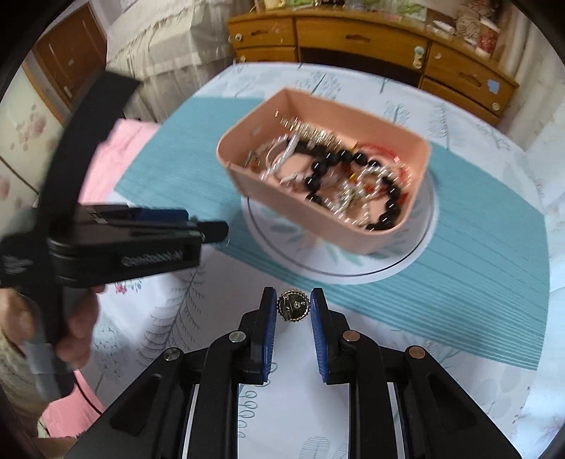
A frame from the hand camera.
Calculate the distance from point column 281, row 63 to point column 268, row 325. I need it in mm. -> It's about 477 mm.
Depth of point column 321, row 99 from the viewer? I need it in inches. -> Depth: 8 in.
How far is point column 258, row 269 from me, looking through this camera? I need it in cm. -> Looks like 18 cm.
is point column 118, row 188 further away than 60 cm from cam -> no
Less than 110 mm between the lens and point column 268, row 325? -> yes
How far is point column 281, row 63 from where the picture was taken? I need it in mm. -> Close to 336 mm.
